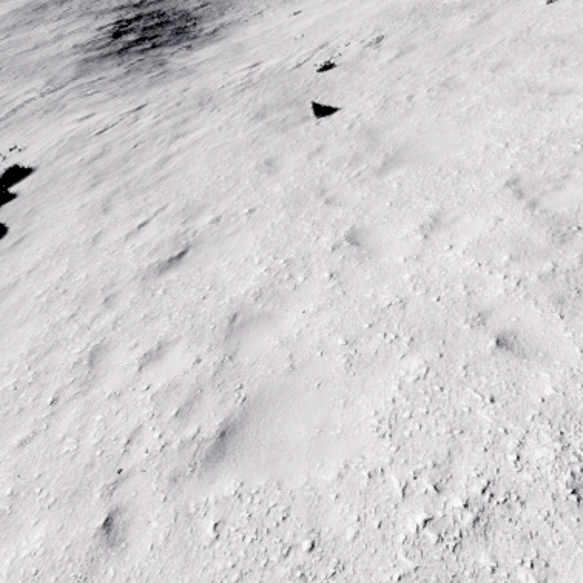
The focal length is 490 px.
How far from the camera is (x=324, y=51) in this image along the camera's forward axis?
726 inches

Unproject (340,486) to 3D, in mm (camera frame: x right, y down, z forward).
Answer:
(375, 1647, 4543)

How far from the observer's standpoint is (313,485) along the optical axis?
462cm

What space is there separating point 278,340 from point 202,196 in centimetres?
525

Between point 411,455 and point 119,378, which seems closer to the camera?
point 411,455

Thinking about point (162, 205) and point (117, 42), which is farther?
point (117, 42)

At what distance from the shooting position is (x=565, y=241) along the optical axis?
595cm

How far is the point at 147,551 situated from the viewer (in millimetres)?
4556

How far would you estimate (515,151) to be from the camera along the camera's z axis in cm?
773

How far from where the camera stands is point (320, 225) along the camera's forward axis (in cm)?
803

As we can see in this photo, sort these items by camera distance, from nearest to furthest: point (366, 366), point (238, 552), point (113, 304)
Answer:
point (238, 552) → point (366, 366) → point (113, 304)

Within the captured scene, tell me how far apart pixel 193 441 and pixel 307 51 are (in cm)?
1846

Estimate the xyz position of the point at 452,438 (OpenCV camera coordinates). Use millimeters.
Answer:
(1320, 1216, 4584)

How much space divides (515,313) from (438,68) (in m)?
8.70

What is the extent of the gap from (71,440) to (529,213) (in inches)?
247

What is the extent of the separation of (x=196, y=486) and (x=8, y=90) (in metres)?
34.1

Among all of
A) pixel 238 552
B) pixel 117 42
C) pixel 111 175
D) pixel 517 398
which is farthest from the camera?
pixel 117 42

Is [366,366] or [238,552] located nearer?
[238,552]

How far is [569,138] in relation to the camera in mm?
7520

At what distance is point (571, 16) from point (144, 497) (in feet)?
42.1

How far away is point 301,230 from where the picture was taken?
809 cm

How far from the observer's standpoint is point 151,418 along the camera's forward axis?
5.80 m

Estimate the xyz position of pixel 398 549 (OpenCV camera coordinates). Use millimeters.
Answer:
(752, 1888, 4041)
